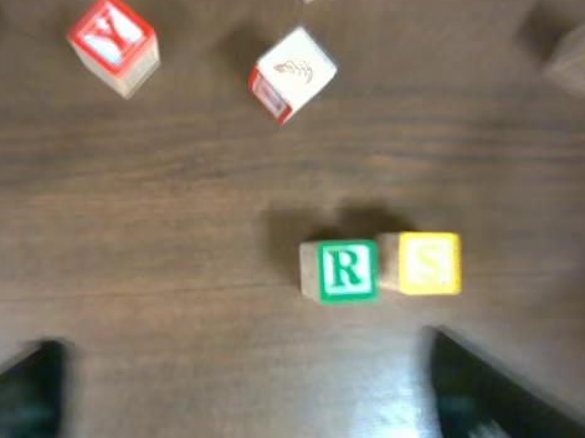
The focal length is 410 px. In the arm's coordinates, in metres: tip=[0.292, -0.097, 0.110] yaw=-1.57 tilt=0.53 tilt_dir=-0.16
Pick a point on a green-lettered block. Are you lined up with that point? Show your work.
Green-lettered block: at (337, 262)
Where the gripper would land: (209, 291)
Offset right in the picture: about 0.061 m
Offset up in the picture: about 0.018 m
Picture right, in the arm's axes = (cos(yaw), sin(yaw)) = (cos(-1.57), sin(-1.57)) = (0.001, -1.000)
Picture up, in the arm's axes = (-sin(yaw), cos(yaw)) = (1.000, 0.001)
Move = offset right * picture right + offset up * picture up = 0.061 * (0.001, -1.000) + 0.018 * (1.000, 0.001) = (0.018, -0.061) m
Target = tip + move = (0.292, -0.097) + (0.018, -0.061) = (0.310, -0.158) m
Distance to move = sqrt(0.018^2 + (-0.061)^2) = 0.064 m
Lined up (within 0.02 m)? 0.064 >= 0.02, so no
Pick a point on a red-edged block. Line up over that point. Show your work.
Red-edged block: at (113, 39)
Where the gripper would land: (209, 291)
Offset right in the picture: about -0.049 m
Offset up in the picture: about 0.124 m
Picture right, in the arm's axes = (cos(yaw), sin(yaw)) = (cos(-1.57), sin(-1.57)) = (0.001, -1.000)
Picture up, in the arm's axes = (-sin(yaw), cos(yaw)) = (1.000, 0.001)
Move = offset right * picture right + offset up * picture up = -0.049 * (0.001, -1.000) + 0.124 * (1.000, 0.001) = (0.124, 0.049) m
Target = tip + move = (0.292, -0.097) + (0.124, 0.049) = (0.416, -0.048) m
Distance to move = sqrt(0.124^2 + 0.049^2) = 0.133 m
Lined up to begin with (within 0.02 m)? 0.133 >= 0.02, so no
